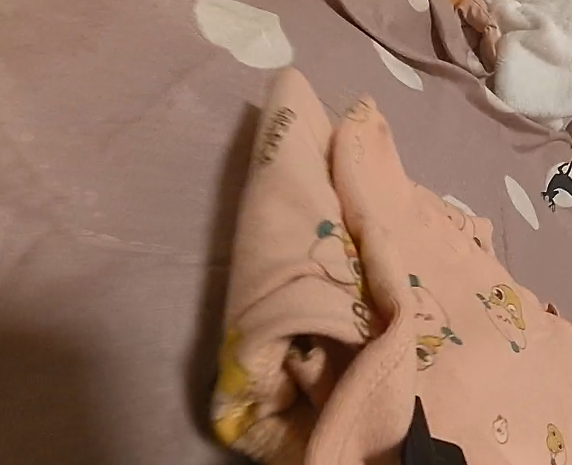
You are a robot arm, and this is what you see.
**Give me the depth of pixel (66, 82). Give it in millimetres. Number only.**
119

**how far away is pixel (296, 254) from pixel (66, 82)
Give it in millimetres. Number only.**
99

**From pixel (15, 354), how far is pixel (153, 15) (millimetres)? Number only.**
153

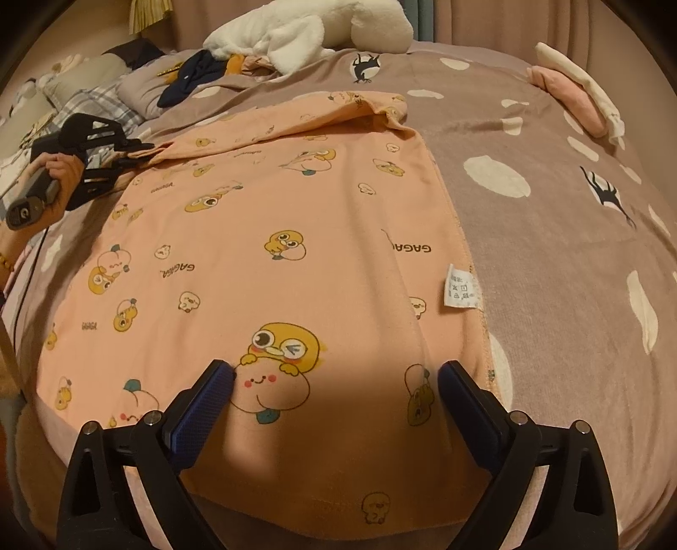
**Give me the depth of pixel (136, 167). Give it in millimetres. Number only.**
243

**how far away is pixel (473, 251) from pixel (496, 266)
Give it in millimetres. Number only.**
16

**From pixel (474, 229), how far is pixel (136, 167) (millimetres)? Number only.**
389

